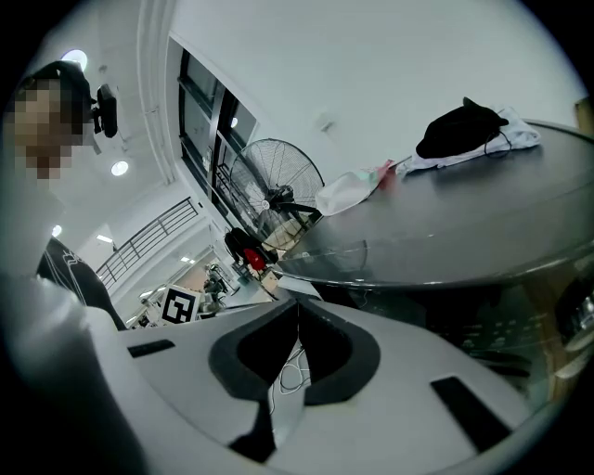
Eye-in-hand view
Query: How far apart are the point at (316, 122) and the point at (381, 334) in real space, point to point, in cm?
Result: ~99 centimetres
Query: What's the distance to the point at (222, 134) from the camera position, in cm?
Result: It's about 174 centimetres away.
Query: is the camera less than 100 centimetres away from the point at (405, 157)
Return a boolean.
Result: True
